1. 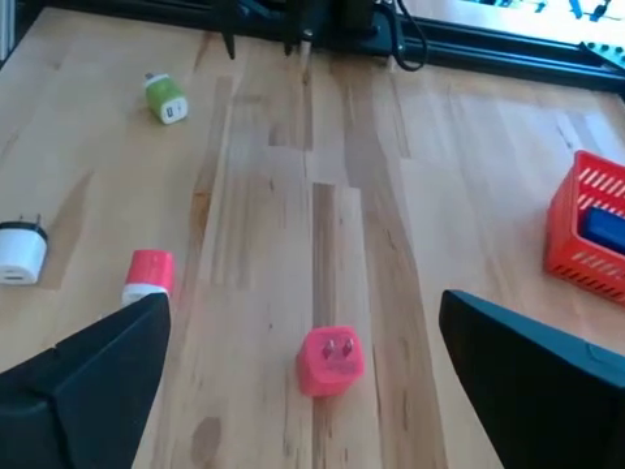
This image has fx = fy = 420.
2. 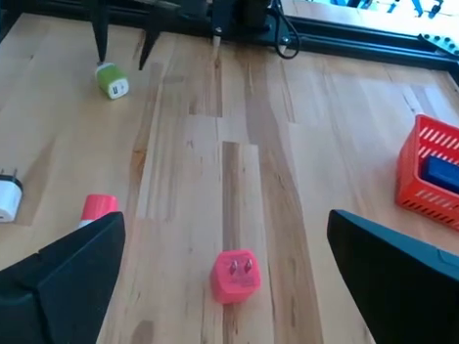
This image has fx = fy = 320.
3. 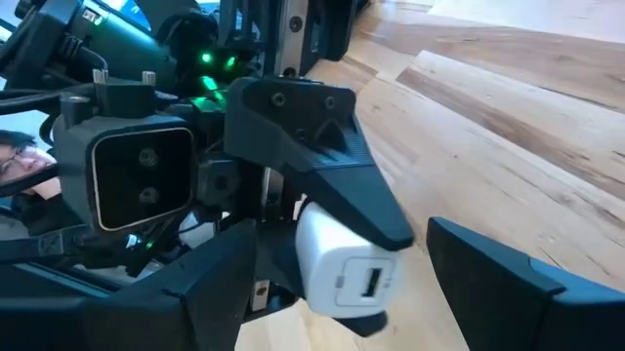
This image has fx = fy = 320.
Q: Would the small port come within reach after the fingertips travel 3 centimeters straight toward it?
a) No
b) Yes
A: b
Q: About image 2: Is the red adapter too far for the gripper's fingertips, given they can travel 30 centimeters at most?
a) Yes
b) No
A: b
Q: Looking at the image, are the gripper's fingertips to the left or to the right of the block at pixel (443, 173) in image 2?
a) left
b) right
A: a
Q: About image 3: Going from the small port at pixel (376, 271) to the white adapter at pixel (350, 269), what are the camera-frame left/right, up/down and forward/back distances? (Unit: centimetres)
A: 0.8 centimeters left / 0.1 centimeters up / 0.1 centimeters back.
